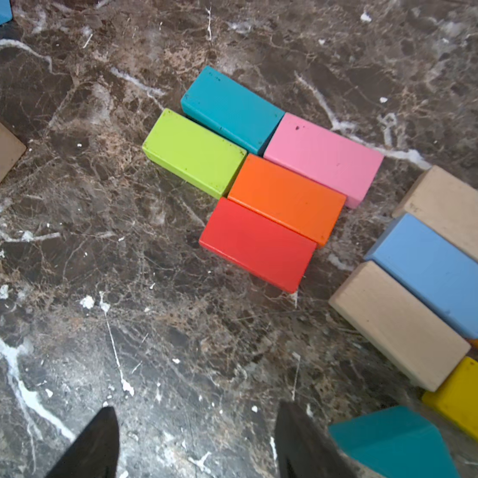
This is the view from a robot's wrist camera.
What is the distance that the fingertips are from the marble located at x=100, y=312 (centimetres)?
11.3
Sideways distance, fingertips to the adjacent teal wedge located at x=398, y=450 (centimetres)? Use signs: + is right.
8.6
How far is the building blocks located at x=273, y=196 in front of your fingers, counting only the direction they point (centimetres)?
10.0
